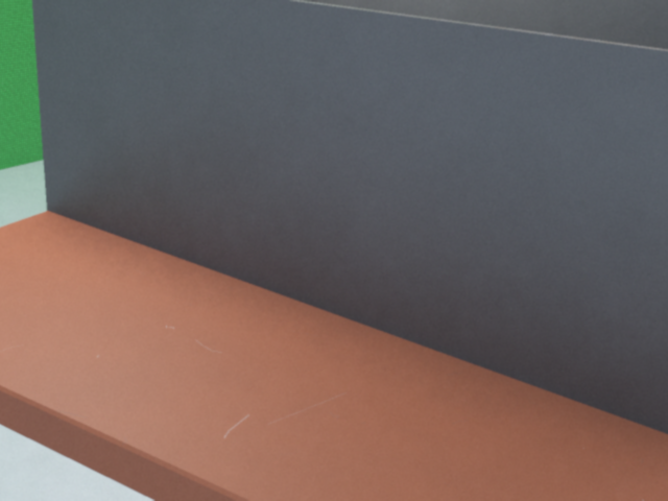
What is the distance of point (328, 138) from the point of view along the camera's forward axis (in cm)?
59.0

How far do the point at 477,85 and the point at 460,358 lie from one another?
0.185 m

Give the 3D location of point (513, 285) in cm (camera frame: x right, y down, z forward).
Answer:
(11.4, 2.2, 54.4)

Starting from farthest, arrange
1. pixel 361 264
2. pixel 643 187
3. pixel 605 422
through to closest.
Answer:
pixel 361 264, pixel 605 422, pixel 643 187

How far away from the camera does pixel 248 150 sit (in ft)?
2.077

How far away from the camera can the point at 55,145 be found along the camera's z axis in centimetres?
75.8

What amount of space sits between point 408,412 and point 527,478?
8.3cm

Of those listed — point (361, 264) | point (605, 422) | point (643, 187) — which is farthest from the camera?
point (361, 264)

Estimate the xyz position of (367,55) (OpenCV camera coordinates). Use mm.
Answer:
(22, -127, 554)

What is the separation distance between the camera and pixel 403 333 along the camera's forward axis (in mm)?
602

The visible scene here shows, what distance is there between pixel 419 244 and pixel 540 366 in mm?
111

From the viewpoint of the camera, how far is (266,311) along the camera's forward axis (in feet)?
2.065

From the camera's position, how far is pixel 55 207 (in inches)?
30.85

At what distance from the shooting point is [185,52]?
0.640 meters

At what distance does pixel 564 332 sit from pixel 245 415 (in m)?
0.203

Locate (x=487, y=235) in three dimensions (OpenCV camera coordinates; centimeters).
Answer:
(9.8, -1.0, 54.3)

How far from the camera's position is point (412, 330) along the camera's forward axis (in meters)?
0.597

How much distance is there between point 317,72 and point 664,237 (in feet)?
0.808

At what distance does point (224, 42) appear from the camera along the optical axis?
61.6 centimetres

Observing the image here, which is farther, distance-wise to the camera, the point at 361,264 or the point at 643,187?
the point at 361,264

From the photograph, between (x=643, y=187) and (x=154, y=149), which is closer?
(x=643, y=187)

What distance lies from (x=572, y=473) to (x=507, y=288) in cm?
12.5
